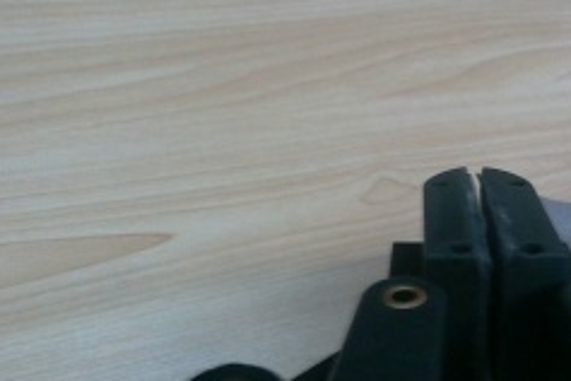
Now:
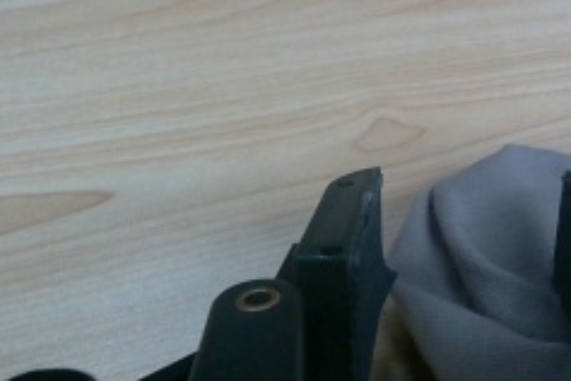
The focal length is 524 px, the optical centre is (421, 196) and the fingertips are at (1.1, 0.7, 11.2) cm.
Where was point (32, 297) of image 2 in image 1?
[114, 314]
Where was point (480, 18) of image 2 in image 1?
[459, 99]
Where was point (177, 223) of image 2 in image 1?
[224, 258]
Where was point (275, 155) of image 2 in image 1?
[299, 206]
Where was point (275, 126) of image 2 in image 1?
[299, 184]
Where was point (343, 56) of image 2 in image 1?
[351, 129]
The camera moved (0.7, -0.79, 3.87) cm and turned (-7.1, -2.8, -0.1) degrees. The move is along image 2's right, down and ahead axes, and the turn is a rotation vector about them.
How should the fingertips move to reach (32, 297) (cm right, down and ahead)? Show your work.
Same point in image 1: (114, 314)
Lens distortion: small
With the camera's turn undone = (114, 314) rotated by (7.1, 2.8, 0.1) degrees = (153, 245)
Parallax in x = 153 − 32 = 121 px
Pixels from centre = 153 − 421 = -268 px
Depth = (focal length × move right − pixels from centre × move ahead) ÷ parallax = (524 × 0.7 − (-268) × 3.87) ÷ 121 = (366.8 − (-1037.16)) ÷ 121 = 1403.96 ÷ 121 = 11.6 cm
Right of the camera = (x − centre x) × depth ÷ focal length = (32 − 421) × 11.6 ÷ 524 = -8.6 cm
Down from the camera = (y − centre y) × depth ÷ focal length = (297 − 196) × 11.6 ÷ 524 = 2.2 cm
Offset = (right, down, depth) − fingertips = (-8.6, 2.2, 11.6) − (1.1, 0.7, 11.2) = (-9.7, 1.5, 0.4) cm
Is that point where the fingertips would close? no
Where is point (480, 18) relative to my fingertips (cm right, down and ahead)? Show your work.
Same point in image 1: (459, 99)
Lens distortion: small, but there's too little parallax to triangulate reliably
Depth by eye ≈ 17.9 cm
Right of the camera = (x − centre x) × depth ÷ focal length = (480 − 421) × 17.9 ÷ 524 = 2.0 cm
Down from the camera = (y − centre y) × depth ÷ focal length = (18 − 196) × 17.9 ÷ 524 = -6.1 cm
Offset = (right, down, depth) − fingertips = (2.0, -6.1, 17.9) − (1.1, 0.7, 11.2) = (0.9, -6.8, 6.7) cm
Is that point where the fingertips would close? no
